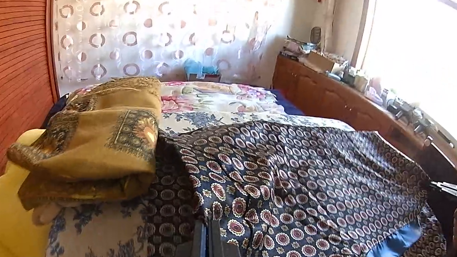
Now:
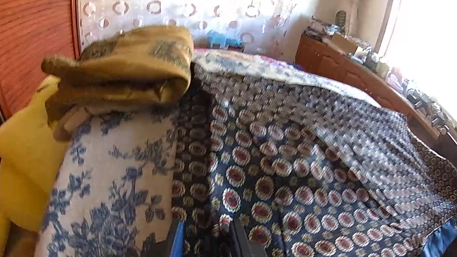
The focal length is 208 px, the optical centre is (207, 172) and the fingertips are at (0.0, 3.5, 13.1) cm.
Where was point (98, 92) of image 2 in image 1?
[65, 191]
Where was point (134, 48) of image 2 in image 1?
[97, 130]
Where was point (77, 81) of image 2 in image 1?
[43, 178]
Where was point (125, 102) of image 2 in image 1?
[92, 199]
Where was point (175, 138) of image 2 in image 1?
[145, 236]
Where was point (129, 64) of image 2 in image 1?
[90, 163]
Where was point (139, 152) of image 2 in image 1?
[113, 255]
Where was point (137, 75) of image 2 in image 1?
[99, 175]
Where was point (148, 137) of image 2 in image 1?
[119, 237]
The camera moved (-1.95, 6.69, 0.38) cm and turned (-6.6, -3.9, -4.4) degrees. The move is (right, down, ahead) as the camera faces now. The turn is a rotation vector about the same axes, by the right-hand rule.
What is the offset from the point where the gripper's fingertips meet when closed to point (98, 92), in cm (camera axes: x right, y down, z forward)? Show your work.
Match in image 1: (65, 191)
Lens distortion: too large to triangulate
Estimated depth ≈ 17.3 cm
Right of the camera ≈ -10.7 cm
Down from the camera ≈ -7.9 cm
From the fingertips = (right, down, depth) - fingertips = (-10.7, -7.9, 17.3) - (0.0, 3.5, 13.1) = (-10.7, -11.4, 4.2) cm
Between the fingers? no
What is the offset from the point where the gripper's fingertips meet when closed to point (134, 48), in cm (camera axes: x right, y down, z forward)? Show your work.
Match in image 1: (97, 130)
Lens distortion: too large to triangulate
Estimated depth ≈ 19.7 cm
Right of the camera ≈ -8.4 cm
Down from the camera ≈ -14.3 cm
From the fingertips = (right, down, depth) - fingertips = (-8.4, -14.3, 19.7) - (0.0, 3.5, 13.1) = (-8.4, -17.8, 6.6) cm
Between the fingers? no
